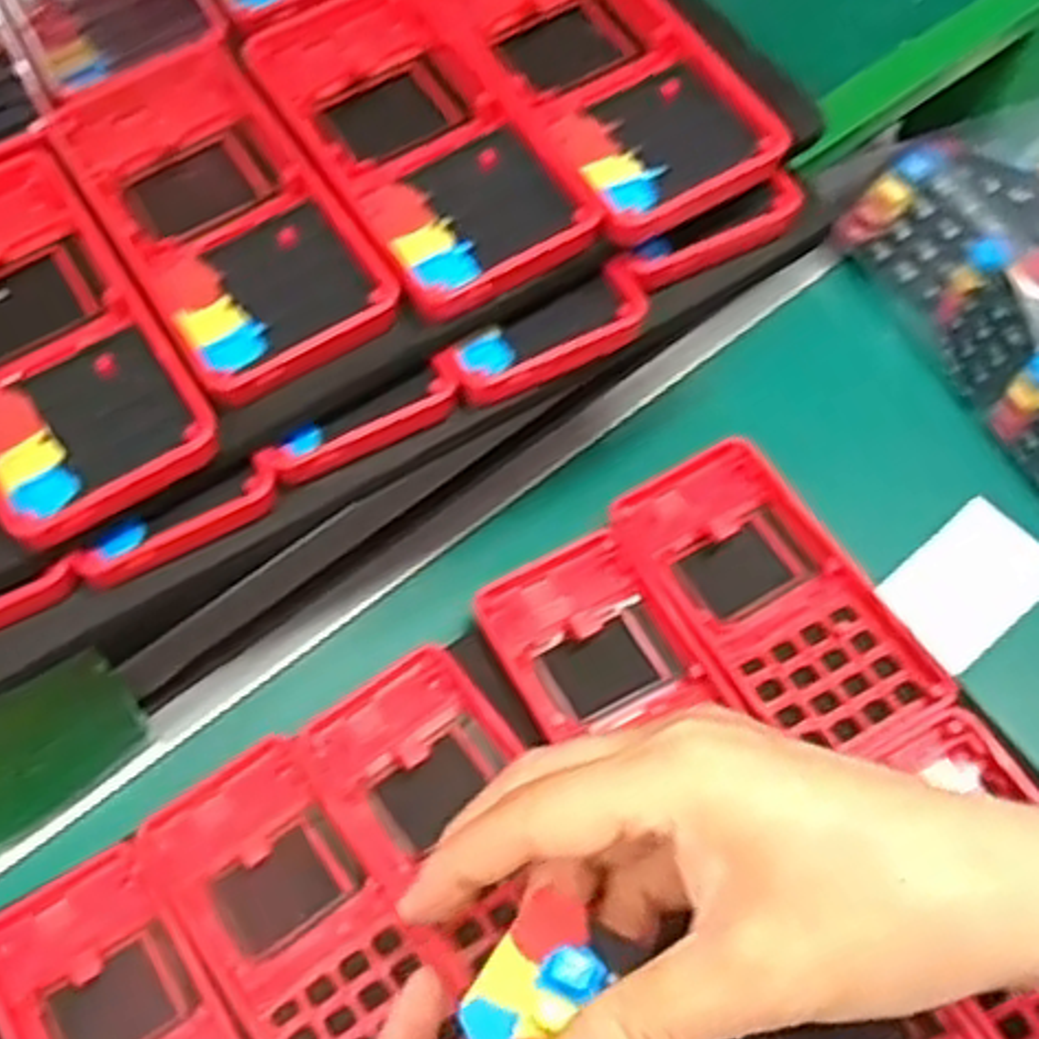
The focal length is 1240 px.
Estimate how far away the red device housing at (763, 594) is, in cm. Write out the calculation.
Edges: (665, 472), (882, 730)
True size ≈ 11.8 cm
Size in pixels = √((882 - 665)² + (730 - 472)²) = 337 px
Depth = focal length × true size / size in pixels = 1240 × 11.8 / 337 = 43.4 cm
